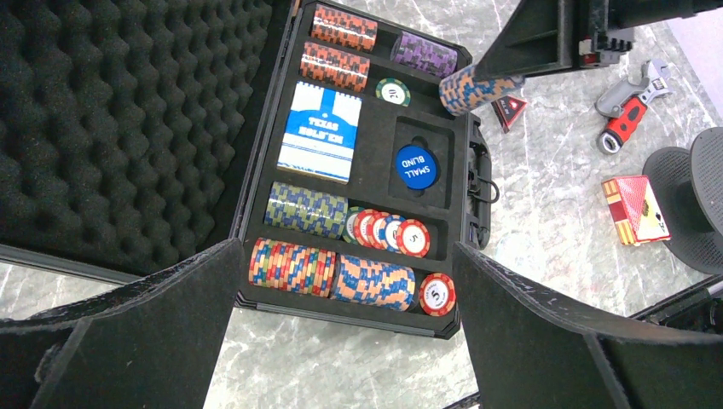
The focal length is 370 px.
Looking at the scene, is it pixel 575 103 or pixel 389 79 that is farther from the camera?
pixel 575 103

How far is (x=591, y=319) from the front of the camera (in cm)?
7.4

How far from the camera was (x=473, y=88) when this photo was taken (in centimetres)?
33.5

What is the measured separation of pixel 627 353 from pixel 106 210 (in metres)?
0.258

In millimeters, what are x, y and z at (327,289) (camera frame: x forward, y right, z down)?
(302, -26, 68)

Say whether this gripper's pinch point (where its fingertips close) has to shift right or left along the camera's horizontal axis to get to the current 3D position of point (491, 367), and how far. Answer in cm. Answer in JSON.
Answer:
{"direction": "right", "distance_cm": 4.4}

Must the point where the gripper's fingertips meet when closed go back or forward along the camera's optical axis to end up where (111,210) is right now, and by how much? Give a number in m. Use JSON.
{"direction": "forward", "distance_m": 0.077}

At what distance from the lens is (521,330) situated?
0.085 meters

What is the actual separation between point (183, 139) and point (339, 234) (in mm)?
145

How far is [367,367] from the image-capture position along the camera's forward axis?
13.90 inches

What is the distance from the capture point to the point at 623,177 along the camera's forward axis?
498mm

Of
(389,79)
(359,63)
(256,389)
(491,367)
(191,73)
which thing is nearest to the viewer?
(491,367)

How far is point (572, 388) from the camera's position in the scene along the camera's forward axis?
0.214 ft

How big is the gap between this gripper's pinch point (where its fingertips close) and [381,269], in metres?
0.171

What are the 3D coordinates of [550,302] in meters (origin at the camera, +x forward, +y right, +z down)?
(0.085, 0.044, 0.022)

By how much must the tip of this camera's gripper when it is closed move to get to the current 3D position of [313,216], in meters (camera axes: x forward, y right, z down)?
(0.161, -0.033, -0.010)

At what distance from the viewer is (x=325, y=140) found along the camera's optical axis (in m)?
0.340

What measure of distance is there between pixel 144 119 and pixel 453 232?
27.6 cm

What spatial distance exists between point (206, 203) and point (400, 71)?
0.243 metres

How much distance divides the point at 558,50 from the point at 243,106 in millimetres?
259

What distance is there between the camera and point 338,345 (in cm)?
35.1

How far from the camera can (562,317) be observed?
0.245 feet

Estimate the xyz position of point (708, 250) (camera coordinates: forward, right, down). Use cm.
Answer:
(52.6, 50.3, 6.3)

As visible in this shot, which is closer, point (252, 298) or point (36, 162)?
point (36, 162)

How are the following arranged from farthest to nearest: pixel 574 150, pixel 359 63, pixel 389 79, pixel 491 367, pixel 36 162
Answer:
1. pixel 574 150
2. pixel 389 79
3. pixel 359 63
4. pixel 36 162
5. pixel 491 367

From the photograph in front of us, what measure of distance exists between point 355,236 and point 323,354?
116mm

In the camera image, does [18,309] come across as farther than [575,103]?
No
